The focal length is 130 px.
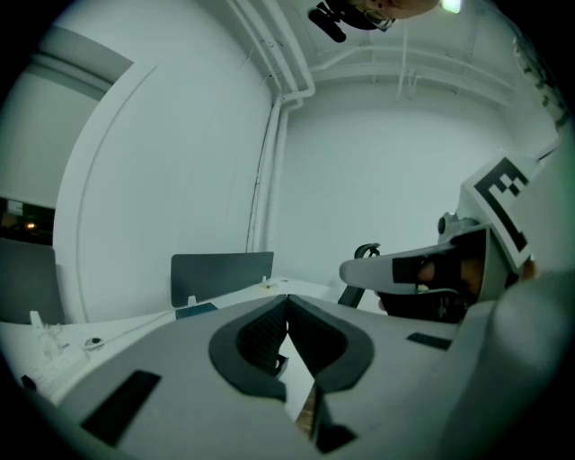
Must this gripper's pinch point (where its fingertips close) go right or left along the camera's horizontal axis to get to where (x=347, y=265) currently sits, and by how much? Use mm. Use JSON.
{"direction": "right", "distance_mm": 48}

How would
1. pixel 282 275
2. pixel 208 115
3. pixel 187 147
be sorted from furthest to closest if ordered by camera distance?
pixel 282 275 → pixel 208 115 → pixel 187 147

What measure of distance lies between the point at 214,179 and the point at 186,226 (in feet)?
1.068

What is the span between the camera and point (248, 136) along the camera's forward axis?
948mm

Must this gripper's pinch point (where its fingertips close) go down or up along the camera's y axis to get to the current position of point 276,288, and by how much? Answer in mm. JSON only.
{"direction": "down", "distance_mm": 392}

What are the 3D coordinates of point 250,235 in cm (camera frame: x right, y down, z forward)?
(-29.3, 5.2, 103.9)

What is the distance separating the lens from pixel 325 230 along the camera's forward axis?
1204mm

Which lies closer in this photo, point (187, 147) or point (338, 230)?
point (187, 147)

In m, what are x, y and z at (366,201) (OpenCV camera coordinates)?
(0.701, -0.247, 1.107)

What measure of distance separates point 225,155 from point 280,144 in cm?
77.8

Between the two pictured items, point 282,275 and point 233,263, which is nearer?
point 233,263

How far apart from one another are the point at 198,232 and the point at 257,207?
19.19 inches

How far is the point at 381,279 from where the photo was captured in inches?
3.50

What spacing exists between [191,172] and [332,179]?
1.146 m

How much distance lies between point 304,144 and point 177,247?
1.522 m

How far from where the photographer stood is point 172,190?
1.701 ft

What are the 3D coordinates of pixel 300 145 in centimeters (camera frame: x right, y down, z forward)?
(14.4, -94.4, 139.5)

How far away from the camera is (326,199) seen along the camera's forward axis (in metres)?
1.229

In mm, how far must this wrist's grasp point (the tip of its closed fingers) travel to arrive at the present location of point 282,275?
1257

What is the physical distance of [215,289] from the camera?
0.644m

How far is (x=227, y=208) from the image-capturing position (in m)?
0.850

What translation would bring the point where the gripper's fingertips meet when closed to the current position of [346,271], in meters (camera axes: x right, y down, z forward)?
(0.048, -0.013, 0.010)

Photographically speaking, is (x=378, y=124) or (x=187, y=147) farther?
(x=378, y=124)

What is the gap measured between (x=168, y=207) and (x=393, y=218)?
5.114 ft

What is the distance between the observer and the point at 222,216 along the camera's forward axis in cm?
81.2

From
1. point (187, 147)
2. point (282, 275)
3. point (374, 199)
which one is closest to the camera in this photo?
point (187, 147)

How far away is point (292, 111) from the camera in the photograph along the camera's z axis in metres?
1.524
